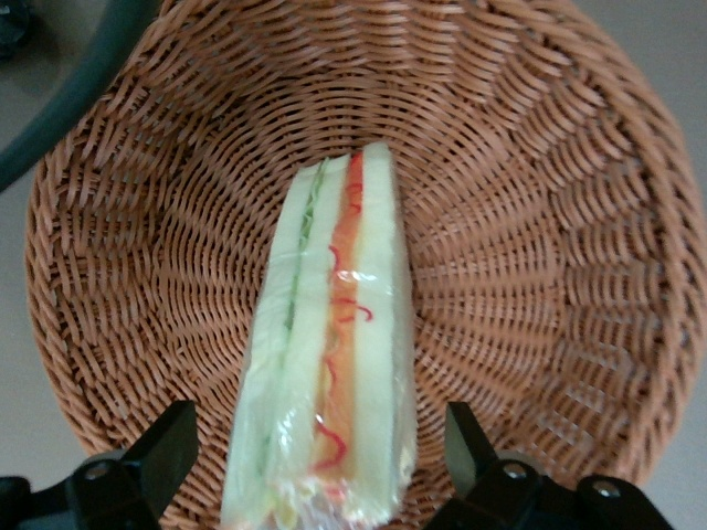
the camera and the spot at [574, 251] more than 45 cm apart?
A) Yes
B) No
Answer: B
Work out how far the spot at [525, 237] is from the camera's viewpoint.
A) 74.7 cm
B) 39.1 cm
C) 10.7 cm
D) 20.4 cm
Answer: D
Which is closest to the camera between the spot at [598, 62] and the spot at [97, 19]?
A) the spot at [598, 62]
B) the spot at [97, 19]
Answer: A
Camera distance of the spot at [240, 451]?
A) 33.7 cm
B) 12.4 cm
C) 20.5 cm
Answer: B
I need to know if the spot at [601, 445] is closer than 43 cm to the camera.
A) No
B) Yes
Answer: B
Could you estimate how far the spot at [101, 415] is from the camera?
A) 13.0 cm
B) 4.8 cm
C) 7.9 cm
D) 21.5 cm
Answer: D
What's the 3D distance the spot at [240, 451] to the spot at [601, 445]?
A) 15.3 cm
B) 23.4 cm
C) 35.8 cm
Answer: A
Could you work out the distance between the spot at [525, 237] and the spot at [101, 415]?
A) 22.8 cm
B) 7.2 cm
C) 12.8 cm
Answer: A
